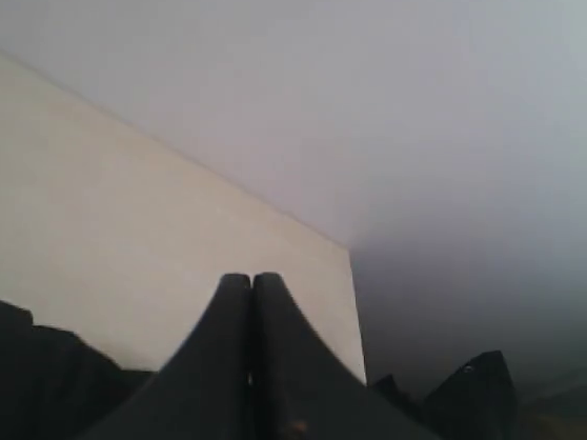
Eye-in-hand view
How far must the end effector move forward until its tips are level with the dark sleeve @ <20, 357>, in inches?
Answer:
6.0
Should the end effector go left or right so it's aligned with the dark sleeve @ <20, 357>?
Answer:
left
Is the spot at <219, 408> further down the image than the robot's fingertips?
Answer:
yes
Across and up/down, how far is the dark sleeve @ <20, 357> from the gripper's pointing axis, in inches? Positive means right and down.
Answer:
-5.2, 5.6
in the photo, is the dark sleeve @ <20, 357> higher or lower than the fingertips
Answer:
lower
